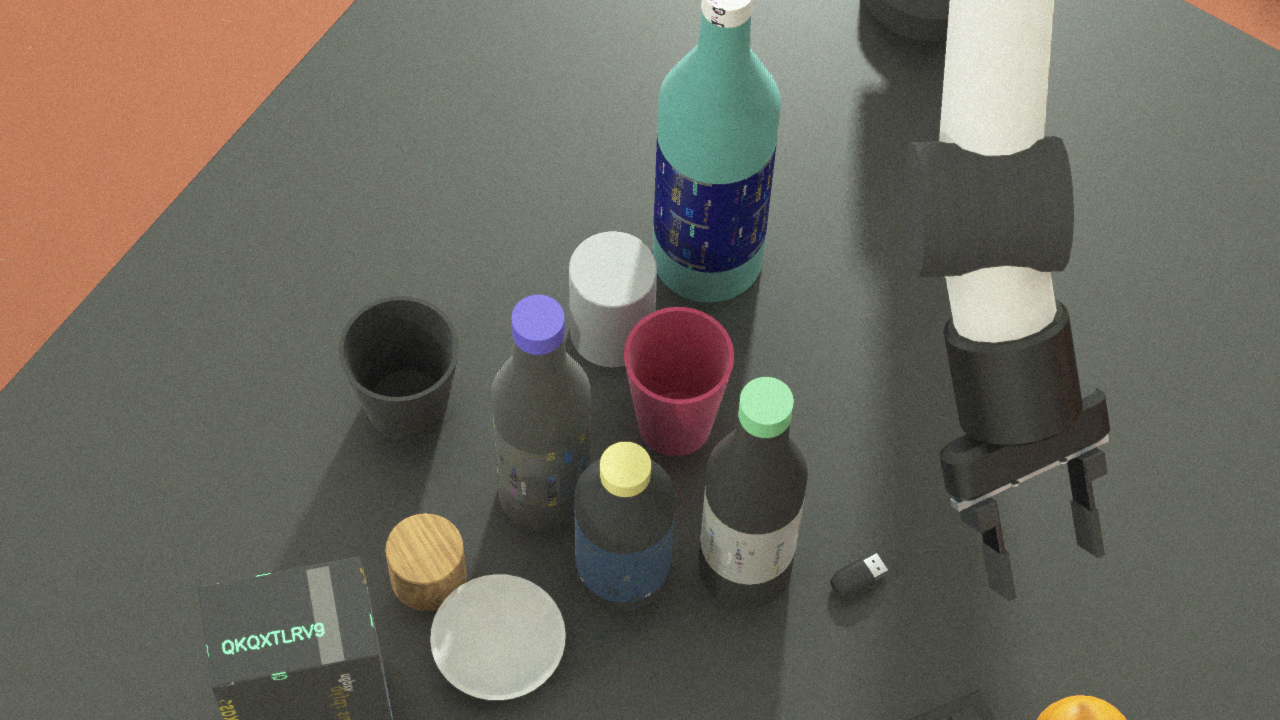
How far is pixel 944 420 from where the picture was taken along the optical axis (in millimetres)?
1662

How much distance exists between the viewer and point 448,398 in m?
1.637

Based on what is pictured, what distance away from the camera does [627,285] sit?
1.611 meters

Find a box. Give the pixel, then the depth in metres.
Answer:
(295, 645), 1.400 metres

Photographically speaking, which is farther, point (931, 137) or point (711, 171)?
point (931, 137)

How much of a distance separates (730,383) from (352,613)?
0.366m

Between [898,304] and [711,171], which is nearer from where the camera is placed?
[711,171]

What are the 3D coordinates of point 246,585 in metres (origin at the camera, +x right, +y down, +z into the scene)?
(-0.222, 0.127, 1.417)

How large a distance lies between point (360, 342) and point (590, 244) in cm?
16.1

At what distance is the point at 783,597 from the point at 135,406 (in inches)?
17.52

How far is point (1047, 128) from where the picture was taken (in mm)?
1773

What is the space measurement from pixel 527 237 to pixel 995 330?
0.432 meters

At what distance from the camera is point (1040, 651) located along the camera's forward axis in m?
1.586

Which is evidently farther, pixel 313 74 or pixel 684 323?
pixel 313 74

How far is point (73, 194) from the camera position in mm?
2471

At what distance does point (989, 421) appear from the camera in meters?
1.420

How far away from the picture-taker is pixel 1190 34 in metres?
1.813

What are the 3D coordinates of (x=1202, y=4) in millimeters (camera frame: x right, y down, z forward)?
(583, -368, 2602)
